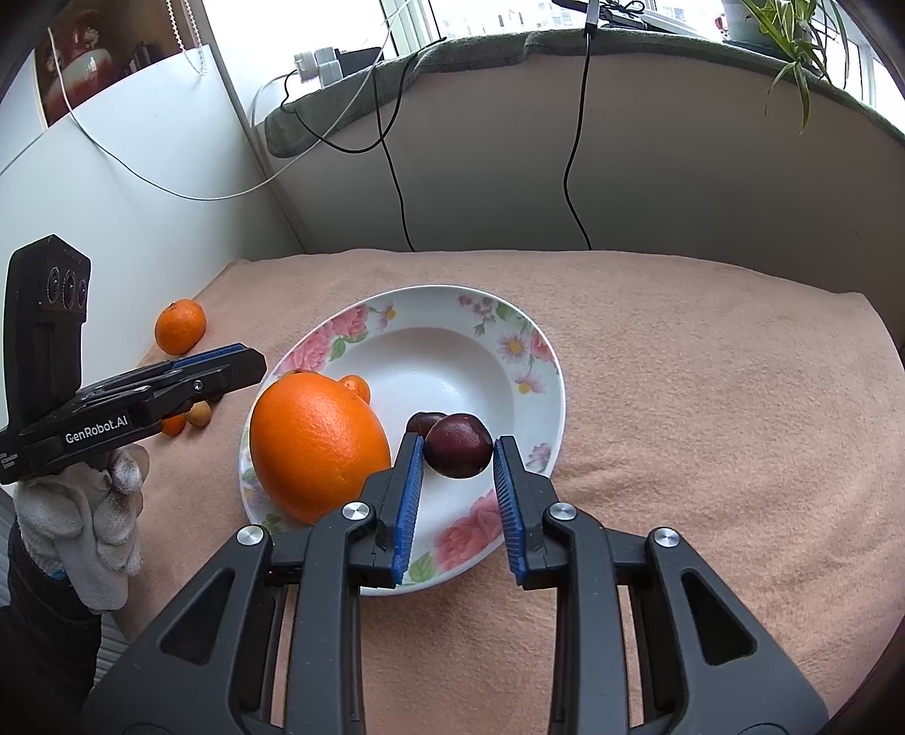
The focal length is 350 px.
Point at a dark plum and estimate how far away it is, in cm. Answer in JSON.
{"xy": [459, 447], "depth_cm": 11.0}
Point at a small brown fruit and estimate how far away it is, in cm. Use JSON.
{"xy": [198, 414], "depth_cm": 22.7}
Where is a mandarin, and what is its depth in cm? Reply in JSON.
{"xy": [180, 327], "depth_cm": 30.6}
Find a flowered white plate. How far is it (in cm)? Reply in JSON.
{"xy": [543, 362], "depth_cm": 15.9}
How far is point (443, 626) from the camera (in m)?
0.112
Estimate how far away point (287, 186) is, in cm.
48.8
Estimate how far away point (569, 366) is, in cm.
19.0
